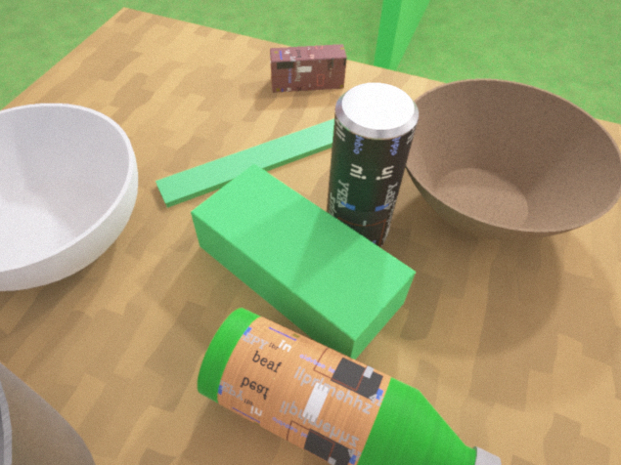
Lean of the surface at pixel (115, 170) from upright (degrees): 39
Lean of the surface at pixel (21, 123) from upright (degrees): 7
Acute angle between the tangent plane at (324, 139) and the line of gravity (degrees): 89
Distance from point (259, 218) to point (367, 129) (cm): 11.1
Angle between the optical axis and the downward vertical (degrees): 37
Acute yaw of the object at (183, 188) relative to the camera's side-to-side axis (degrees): 28
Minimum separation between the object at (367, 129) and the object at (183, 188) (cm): 7.3
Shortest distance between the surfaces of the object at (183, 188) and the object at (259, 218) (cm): 2.9
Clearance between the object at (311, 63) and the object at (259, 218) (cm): 15.4
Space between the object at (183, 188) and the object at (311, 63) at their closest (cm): 4.5
